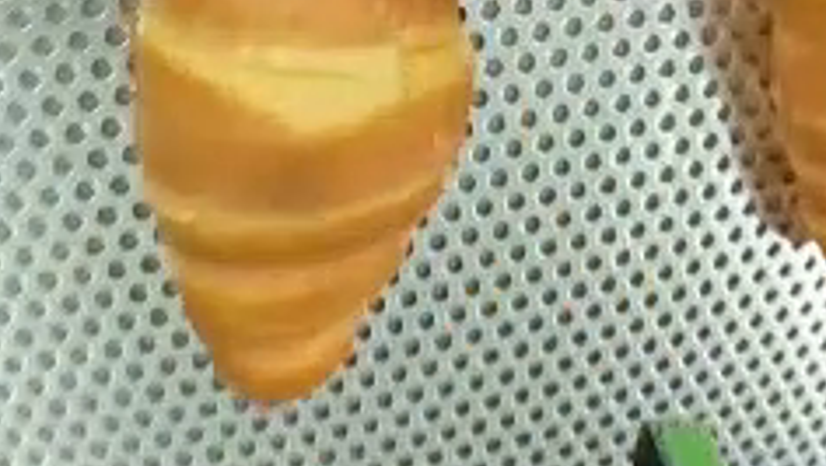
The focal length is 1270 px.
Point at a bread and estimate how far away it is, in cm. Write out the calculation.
Position in the image: (306, 54)
Edge pixels: (134, 64), (470, 64)
Apparent size = 470 - 134 = 336 px
Actual size ≈ 6.7 cm
Depth = focal length · actual size / apparent size = 1270 · 6.7 / 336 = 25.3 cm
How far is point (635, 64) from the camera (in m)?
0.30
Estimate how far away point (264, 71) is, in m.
0.23
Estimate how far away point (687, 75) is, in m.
0.30
